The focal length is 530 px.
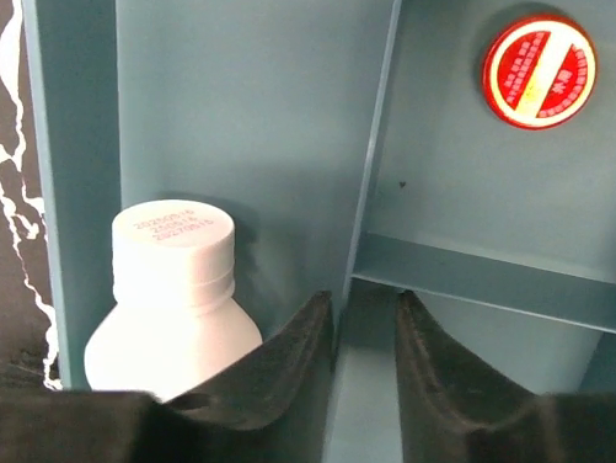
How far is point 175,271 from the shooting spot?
0.129m

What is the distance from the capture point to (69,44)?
0.430ft

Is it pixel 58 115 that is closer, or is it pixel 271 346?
pixel 271 346

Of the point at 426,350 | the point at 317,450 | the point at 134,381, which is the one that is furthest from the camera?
the point at 134,381

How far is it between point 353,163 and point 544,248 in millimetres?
57

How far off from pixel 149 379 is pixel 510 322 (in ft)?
0.330

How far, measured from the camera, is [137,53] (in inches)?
5.79

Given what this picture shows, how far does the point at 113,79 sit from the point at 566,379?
0.514 ft

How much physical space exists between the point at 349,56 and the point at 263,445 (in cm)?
10.1

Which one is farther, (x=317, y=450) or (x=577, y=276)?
(x=577, y=276)

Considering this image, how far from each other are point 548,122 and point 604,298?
0.049 m

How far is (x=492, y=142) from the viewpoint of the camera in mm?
133

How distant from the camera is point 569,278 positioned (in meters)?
0.139

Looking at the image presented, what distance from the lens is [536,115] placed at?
11.9cm

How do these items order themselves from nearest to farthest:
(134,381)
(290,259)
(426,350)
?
(426,350)
(134,381)
(290,259)

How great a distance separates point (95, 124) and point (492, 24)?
0.342ft

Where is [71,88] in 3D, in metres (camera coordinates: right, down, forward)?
(-0.056, -0.034, 0.135)

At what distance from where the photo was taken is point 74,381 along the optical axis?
0.533ft

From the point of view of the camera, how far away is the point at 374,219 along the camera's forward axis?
0.489 feet

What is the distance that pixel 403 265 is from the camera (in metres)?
0.138

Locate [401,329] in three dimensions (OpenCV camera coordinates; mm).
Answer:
(23, 24, 131)

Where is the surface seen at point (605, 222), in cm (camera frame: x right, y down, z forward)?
(7.9, -0.2, 13.3)
